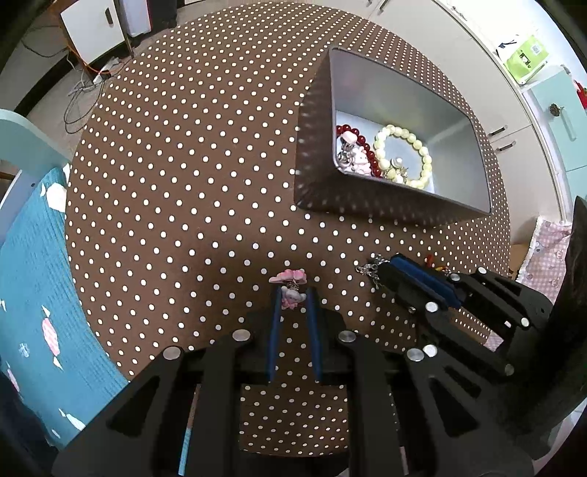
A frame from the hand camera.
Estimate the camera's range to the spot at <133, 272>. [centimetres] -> 16.6cm
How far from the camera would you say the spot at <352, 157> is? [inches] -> 7.9in
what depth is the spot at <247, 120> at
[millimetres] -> 199mm
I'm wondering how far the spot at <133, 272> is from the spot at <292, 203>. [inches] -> 6.3in
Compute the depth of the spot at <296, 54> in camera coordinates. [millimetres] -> 217mm
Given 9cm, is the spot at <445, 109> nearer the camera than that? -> no
